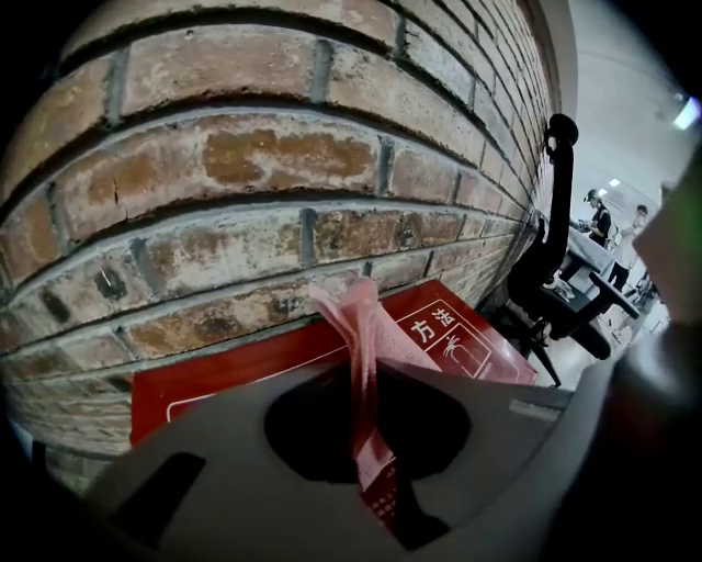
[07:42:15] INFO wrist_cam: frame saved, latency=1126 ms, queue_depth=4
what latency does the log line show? the log line shows a latency of 1126 ms.
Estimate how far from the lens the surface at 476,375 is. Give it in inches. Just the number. 4.6
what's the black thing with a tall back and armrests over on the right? it looks like a black office chair.
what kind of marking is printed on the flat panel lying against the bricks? it has white chinese characters and thin white line art printed on it.
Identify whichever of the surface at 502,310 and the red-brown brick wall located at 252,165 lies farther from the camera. surface at 502,310
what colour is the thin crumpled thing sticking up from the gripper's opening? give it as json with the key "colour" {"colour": "pink"}
